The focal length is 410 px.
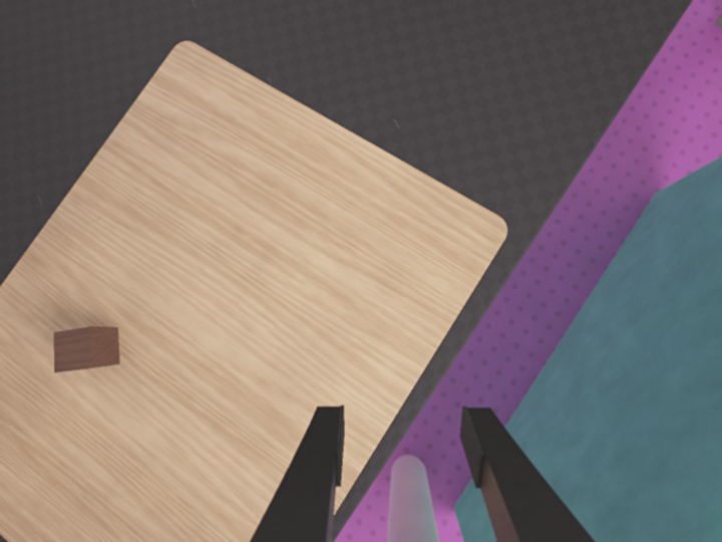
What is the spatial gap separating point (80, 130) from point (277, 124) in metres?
0.147

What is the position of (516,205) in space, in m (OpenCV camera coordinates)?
(0.099, -0.042, 0.259)

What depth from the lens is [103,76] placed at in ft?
0.994

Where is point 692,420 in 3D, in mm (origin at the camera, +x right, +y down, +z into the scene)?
(410, 184, 506)

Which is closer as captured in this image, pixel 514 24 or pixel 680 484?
pixel 514 24

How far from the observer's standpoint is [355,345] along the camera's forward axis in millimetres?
255

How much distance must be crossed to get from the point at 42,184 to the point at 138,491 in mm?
223

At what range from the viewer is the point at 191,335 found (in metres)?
0.266

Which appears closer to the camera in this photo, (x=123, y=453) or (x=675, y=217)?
(x=123, y=453)

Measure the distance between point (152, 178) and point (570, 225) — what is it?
1.103 metres

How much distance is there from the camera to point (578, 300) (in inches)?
42.87

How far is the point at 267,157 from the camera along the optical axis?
0.280 meters

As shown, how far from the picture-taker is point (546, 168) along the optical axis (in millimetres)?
261

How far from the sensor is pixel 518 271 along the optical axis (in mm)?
1115

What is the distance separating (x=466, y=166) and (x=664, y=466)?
0.492m

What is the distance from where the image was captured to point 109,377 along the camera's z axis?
267 millimetres

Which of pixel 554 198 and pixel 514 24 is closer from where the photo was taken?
pixel 554 198

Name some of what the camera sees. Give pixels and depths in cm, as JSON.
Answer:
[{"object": "cube", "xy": [85, 348], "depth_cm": 24.6}]
